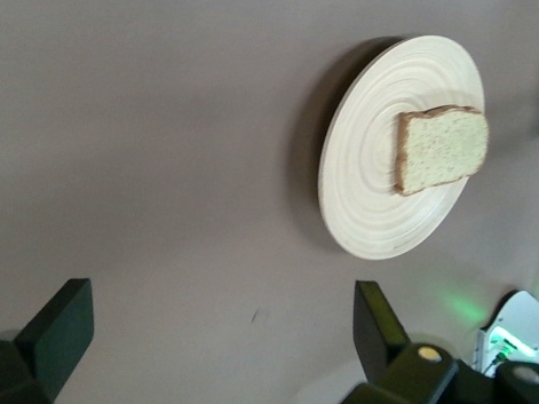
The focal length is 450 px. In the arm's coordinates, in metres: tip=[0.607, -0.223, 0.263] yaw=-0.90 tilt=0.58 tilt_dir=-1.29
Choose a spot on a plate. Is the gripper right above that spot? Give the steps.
Plate: at (367, 169)
Where the gripper would land: (77, 135)
Error right in the picture ≈ 0.349 m
Error up in the picture ≈ -0.104 m
Picture right, in the arm's axes = (cos(yaw), sin(yaw)) = (cos(-0.90), sin(-0.90)) = (0.622, -0.783)
Picture up, in the arm's axes = (-sin(yaw), cos(yaw)) = (0.783, 0.622)
Move = error right · picture right + error up · picture up = 0.349 · (0.622, -0.783) + (-0.104) · (0.783, 0.622) = (0.136, -0.338) m
Target = tip + move = (0.607, -0.223) + (0.136, -0.338) = (0.743, -0.561) m
Distance to move = √(0.136² + (-0.338)²) = 0.364 m
Lined up (within 0.02 m)? 0.364 ≥ 0.02, so no
